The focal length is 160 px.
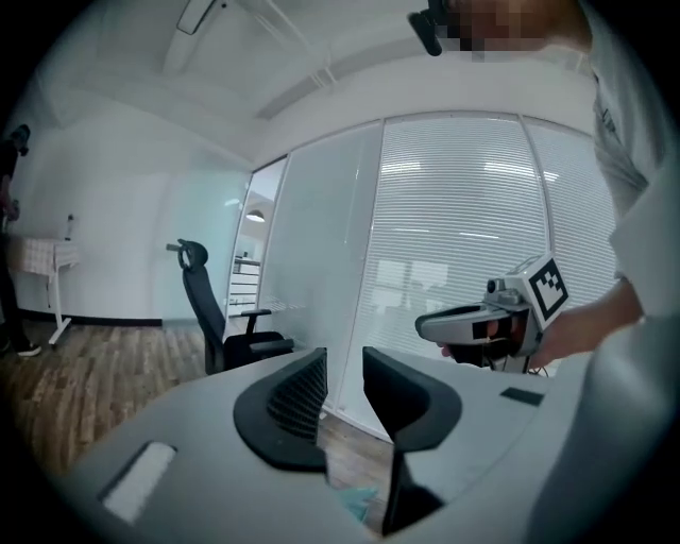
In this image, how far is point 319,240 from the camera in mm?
1244

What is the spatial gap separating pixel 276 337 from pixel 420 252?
1.236m

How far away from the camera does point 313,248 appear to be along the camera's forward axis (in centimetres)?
126.3

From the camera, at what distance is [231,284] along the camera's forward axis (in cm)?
214.9

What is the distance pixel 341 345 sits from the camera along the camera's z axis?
1049 mm

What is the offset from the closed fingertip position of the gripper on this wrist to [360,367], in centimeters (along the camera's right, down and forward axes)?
(11.7, 57.6, 84.8)

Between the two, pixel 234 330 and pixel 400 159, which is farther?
pixel 234 330

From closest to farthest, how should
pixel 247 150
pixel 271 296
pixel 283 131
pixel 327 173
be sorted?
pixel 327 173, pixel 271 296, pixel 283 131, pixel 247 150

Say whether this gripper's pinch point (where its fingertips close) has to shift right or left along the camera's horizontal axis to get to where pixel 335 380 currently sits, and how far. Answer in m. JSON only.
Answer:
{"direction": "left", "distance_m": 0.055}

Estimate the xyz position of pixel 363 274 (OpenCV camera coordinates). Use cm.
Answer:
(14.3, 2.2, 102.3)

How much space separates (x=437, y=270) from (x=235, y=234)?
2526 mm

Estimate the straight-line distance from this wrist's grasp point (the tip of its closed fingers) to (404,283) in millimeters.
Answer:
855

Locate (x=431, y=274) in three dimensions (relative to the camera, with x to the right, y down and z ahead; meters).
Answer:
(0.495, 0.019, 0.816)

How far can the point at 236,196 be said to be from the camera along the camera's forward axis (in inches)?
78.50

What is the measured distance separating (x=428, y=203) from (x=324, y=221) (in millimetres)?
758

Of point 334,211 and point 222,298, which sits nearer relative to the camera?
point 334,211

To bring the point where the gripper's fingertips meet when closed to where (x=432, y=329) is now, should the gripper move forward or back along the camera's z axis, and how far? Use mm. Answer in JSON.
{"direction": "forward", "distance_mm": 59}

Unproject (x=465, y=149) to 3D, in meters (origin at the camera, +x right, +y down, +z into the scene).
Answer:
(0.794, -0.781, 0.725)

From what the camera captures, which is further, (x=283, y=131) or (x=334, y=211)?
(x=283, y=131)

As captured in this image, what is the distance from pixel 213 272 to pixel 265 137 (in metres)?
2.259

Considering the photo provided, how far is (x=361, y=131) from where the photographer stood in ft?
3.720

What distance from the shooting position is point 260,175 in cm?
209.1

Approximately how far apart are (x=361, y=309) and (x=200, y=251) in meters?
1.092

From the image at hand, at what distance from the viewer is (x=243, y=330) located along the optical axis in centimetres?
210.3

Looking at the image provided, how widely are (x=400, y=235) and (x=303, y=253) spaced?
781mm

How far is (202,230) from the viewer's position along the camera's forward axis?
1.696 metres

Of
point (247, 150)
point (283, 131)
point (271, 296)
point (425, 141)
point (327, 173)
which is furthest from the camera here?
point (247, 150)
